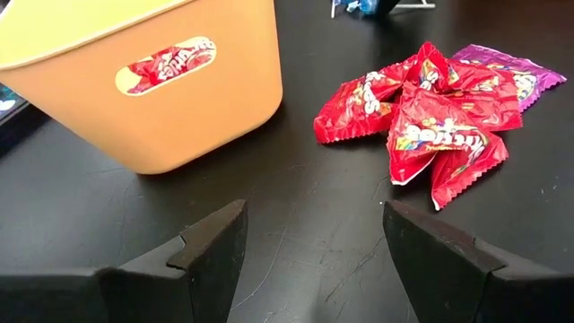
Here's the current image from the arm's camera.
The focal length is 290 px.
If you cut the photo in half but wanted to keep the yellow bin @ (x=152, y=72), which half would you keep, left or right? left
With the camera held level facing north, which way from centre lies the yellow bin @ (x=152, y=72), east or west? west
